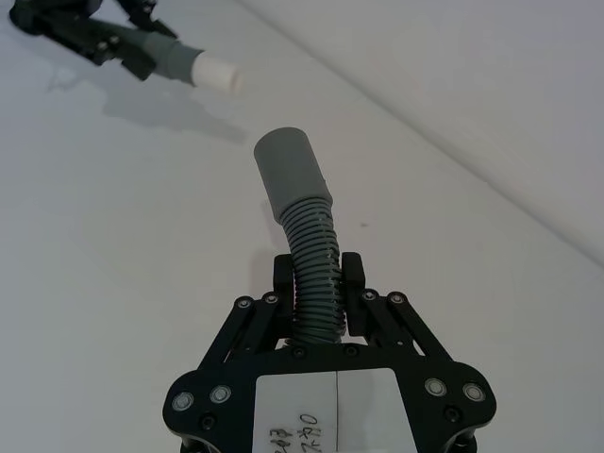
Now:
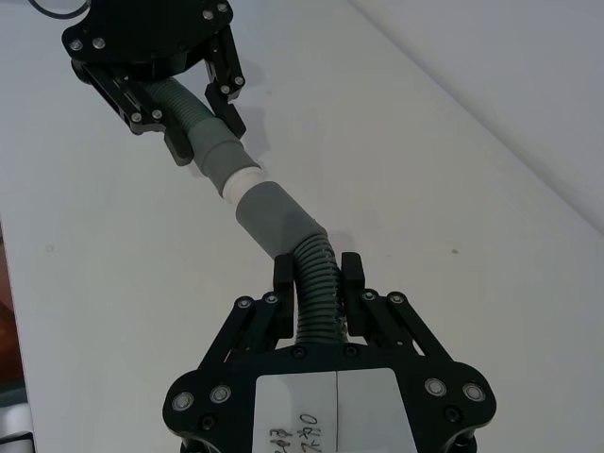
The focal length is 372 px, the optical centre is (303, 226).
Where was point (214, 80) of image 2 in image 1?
moved
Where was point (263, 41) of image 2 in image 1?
hidden
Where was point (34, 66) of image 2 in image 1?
out of view
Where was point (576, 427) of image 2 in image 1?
[465, 358]
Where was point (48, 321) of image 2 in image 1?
out of view
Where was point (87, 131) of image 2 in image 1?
out of view
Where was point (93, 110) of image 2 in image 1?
out of view
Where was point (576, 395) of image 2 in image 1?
[462, 331]
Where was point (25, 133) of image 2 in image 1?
out of view
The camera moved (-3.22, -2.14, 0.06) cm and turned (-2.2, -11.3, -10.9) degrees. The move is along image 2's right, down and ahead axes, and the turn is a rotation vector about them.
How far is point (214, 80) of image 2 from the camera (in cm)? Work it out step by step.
Match in image 1: it moved, so can't triangulate
Estimated depth ≈ 20.0 cm
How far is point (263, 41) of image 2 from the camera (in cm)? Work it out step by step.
Match in image 1: hidden, so can't triangulate
Estimated depth ≈ 44.0 cm
